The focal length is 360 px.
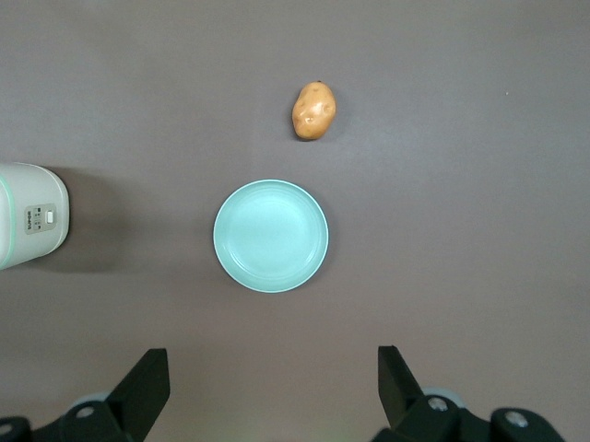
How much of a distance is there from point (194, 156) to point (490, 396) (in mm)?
714

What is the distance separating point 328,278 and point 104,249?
0.41m

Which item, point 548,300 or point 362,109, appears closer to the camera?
point 362,109

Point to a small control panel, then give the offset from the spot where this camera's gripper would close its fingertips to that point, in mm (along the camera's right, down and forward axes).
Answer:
(40, 220), offset (-387, -55, 384)

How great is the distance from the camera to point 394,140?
61.2 centimetres

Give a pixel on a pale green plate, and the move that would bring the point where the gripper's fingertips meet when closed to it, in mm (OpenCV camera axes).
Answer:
(272, 236), offset (-37, -28, 471)

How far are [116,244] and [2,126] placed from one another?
0.914 ft

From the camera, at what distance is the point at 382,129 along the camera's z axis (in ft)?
2.00

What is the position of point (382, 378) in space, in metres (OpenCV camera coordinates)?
(0.032, 0.060, 0.135)

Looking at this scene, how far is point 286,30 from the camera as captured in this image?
1.933ft

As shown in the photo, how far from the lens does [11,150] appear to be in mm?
616

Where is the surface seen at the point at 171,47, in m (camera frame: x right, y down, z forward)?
(-0.214, -0.294, 0.593)

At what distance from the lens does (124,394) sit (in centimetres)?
10.5

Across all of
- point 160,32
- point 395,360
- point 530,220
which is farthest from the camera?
point 530,220

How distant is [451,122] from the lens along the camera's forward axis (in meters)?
0.61

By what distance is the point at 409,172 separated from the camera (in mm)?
619

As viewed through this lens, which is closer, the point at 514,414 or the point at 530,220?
the point at 514,414

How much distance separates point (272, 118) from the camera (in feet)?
2.00

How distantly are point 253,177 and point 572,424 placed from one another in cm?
77.2
